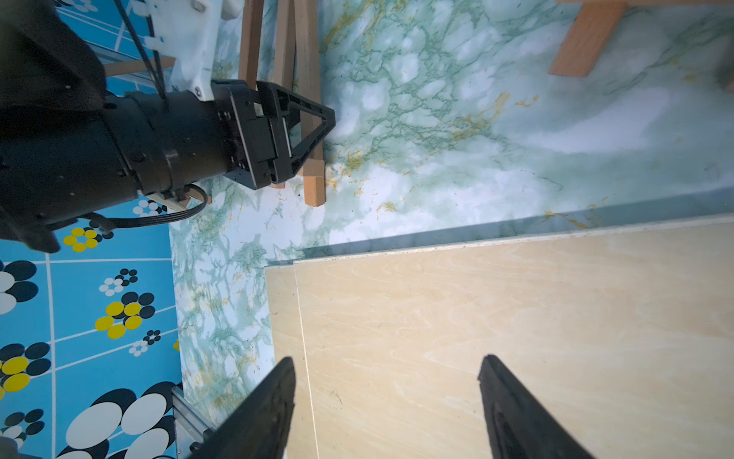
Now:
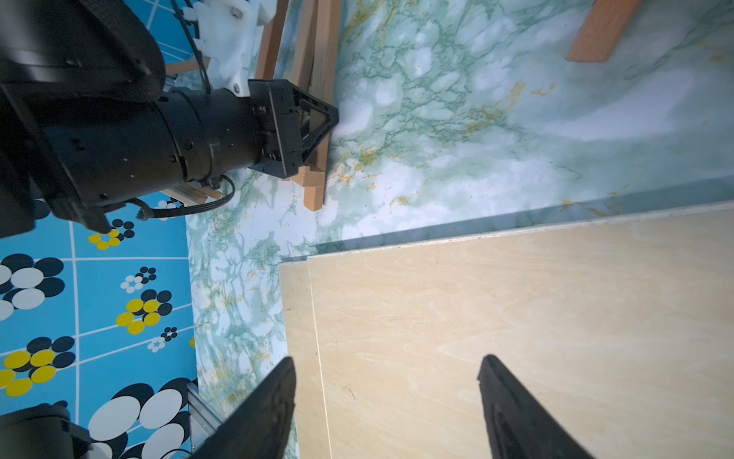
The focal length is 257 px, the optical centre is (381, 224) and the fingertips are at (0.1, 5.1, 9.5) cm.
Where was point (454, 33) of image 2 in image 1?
[441, 40]
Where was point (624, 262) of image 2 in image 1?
[602, 274]
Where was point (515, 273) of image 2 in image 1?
[498, 282]
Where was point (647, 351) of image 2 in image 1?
[622, 360]
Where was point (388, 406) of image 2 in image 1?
[375, 411]
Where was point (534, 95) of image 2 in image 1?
[518, 106]
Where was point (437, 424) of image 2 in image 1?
[423, 429]
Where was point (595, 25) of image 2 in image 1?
[577, 40]
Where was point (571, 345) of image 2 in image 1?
[551, 353]
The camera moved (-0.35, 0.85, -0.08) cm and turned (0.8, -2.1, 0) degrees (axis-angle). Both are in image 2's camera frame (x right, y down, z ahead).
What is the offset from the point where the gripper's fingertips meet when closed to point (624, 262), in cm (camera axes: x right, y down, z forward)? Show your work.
Same point in image 1: (602, 274)
Lens distortion: small
Without the rotation = (602, 274) rotated by (-0.8, 2.1, 0) degrees = (620, 279)
Shift in y = 279 - 262 = 17 px
Pixels from centre = 279 - 224 = 55 px
Depth = (focal length · move down - pixels from centre · move ahead) / shift = (257 · 0.85 - 55 · (-0.08)) / 17 = (218.45 - (-4.4)) / 17 = 222.85 / 17 = 13.1 cm
Right of the camera = (x - centre x) · depth / focal length = (624 - 381) · 13.1 / 257 = 12.4 cm
Down from the camera = (y - centre y) · depth / focal length = (262 - 224) · 13.1 / 257 = 1.9 cm
Offset = (right, down, depth) - fingertips = (12.4, 1.9, 13.1) - (0.1, 5.1, 9.5) = (12.3, -3.2, 3.6) cm
Between the fingers? no
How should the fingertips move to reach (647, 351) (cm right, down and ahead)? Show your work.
Same point in image 1: (622, 360)
Lens distortion: small, but non-square pixels can throw off triangulation
Depth ≈ 13.6 cm
Right of the camera ≈ 14.1 cm
Down from the camera ≈ 6.3 cm
Offset = (right, down, depth) - fingertips = (14.1, 6.3, 13.6) - (0.1, 5.1, 9.5) = (14.0, 1.2, 4.1) cm
Between the fingers? no
